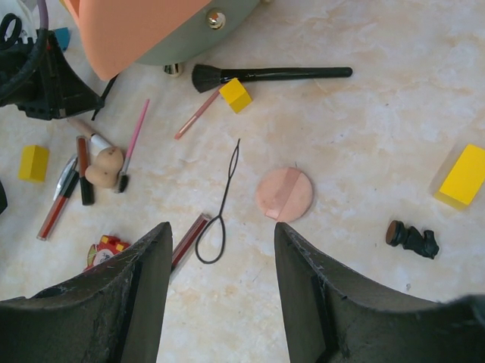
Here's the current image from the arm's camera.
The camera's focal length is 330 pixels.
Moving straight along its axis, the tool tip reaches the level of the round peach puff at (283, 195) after 12.9 centimeters.
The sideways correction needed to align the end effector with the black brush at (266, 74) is 4.5 centimeters to the right.
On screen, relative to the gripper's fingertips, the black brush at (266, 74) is higher.
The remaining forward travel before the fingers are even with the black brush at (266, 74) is 26.4 centimeters.
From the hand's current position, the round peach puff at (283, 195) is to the right.
